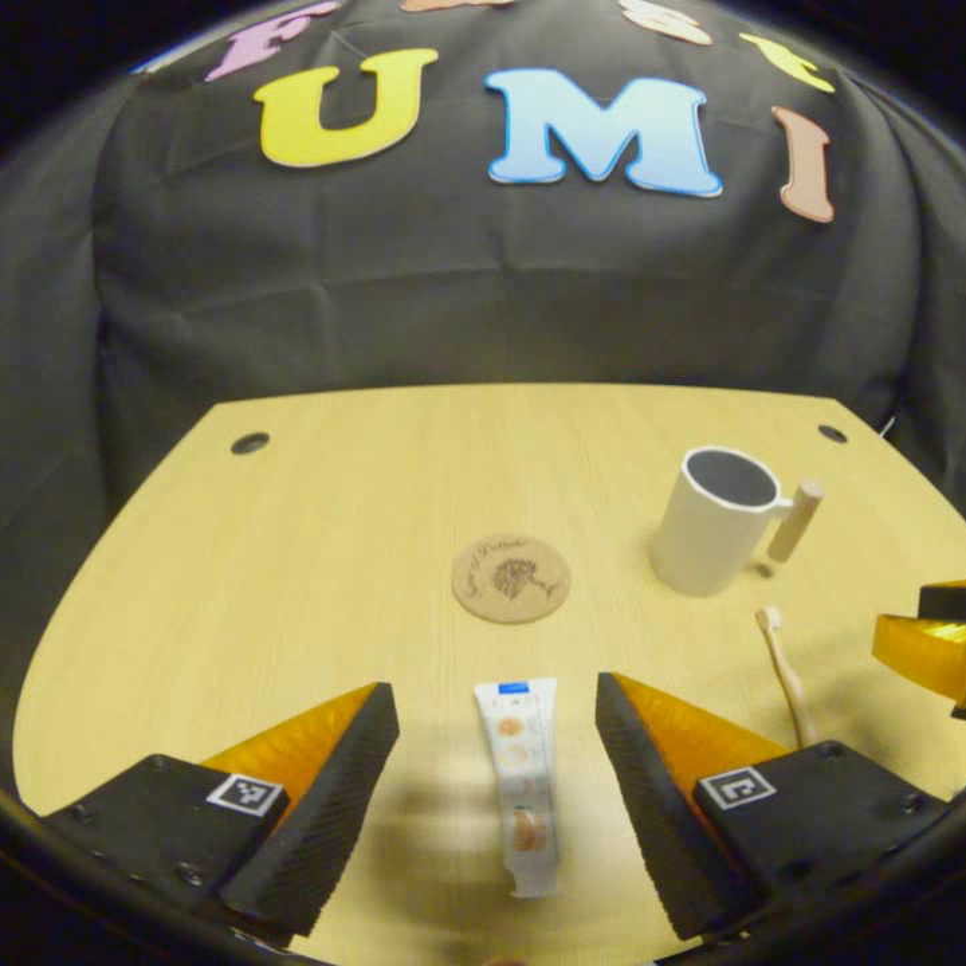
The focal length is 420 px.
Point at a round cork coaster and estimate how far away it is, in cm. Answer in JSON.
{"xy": [513, 572], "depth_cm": 35.6}
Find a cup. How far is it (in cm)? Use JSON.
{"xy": [739, 494], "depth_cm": 32.2}
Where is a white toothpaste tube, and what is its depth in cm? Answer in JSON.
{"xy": [519, 702], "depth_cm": 24.7}
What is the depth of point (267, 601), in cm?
31.7
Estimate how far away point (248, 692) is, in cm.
24.4
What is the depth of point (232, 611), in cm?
30.4
